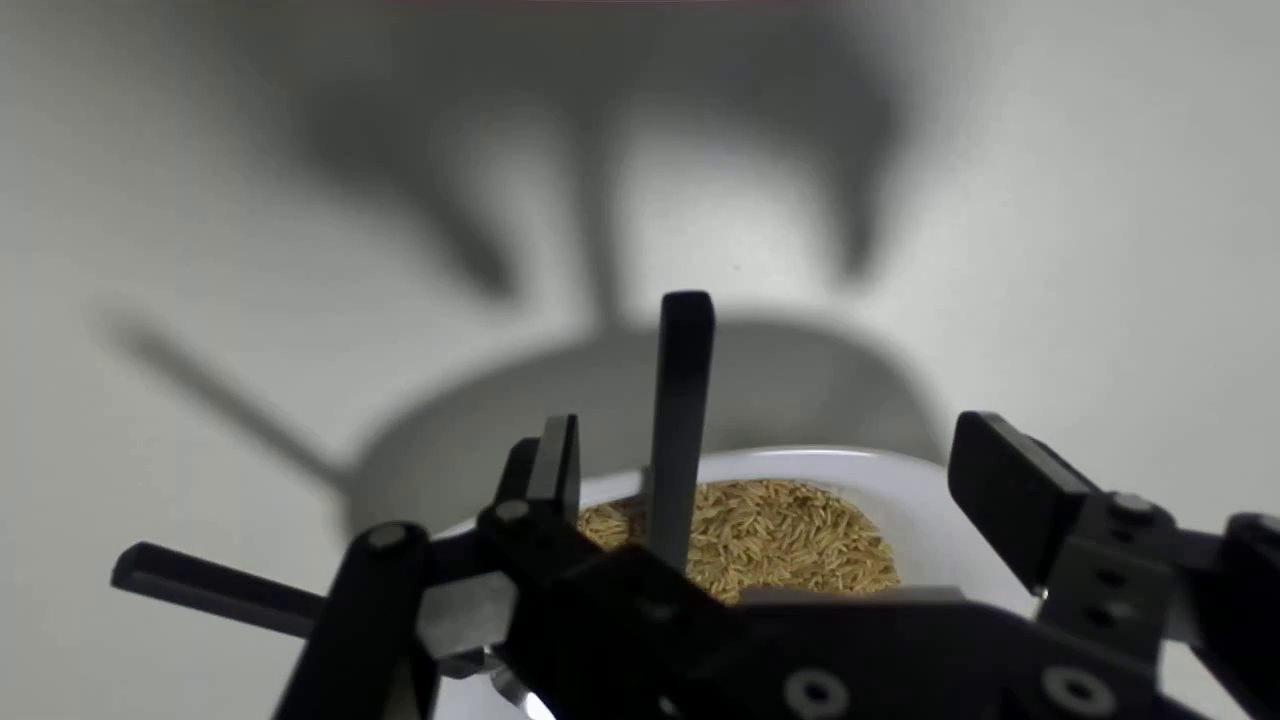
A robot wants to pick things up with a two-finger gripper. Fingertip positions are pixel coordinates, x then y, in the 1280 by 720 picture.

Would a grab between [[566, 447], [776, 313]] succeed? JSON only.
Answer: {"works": true}

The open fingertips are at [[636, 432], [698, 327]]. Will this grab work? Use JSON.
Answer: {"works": false, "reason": "too_narrow"}

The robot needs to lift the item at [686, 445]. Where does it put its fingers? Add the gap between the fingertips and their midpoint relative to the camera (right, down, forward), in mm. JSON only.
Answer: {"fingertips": [[601, 386], [730, 383]], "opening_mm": 32, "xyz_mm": [9, 6, 170]}

